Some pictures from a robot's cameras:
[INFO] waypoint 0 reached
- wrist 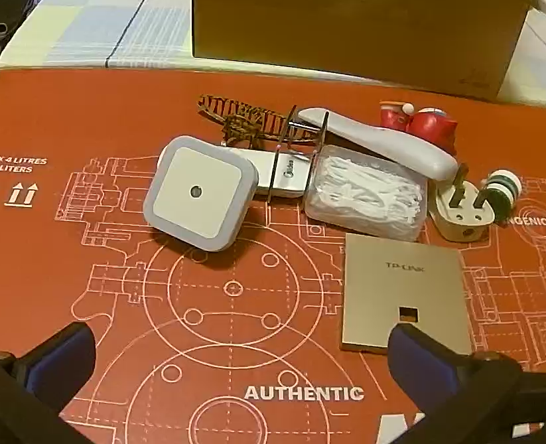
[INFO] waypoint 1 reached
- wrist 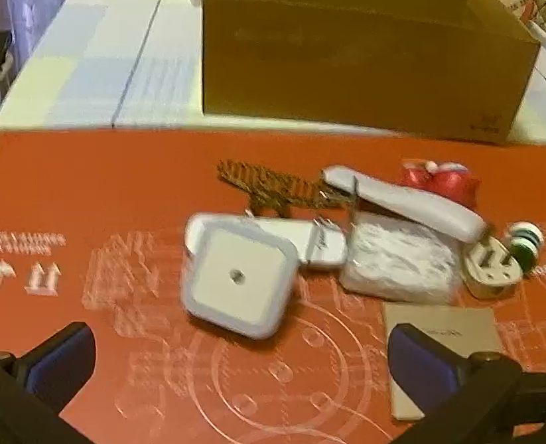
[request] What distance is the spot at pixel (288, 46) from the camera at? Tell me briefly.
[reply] 16.9 inches.
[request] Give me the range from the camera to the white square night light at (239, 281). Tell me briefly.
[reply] Somewhere near 11.9 inches.
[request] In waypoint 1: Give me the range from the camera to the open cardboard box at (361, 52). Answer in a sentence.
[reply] The camera is 17.0 inches from the open cardboard box at (361, 52).
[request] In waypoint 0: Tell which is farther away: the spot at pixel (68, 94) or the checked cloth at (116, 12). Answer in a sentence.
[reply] The more distant is the checked cloth at (116, 12).
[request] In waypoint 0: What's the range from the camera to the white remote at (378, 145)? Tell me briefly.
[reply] 14.8 inches, roughly.
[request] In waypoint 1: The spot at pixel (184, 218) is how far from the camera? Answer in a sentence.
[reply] I'd say 15.2 inches.
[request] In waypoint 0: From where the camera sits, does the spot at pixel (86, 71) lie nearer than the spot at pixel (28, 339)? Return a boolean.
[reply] False
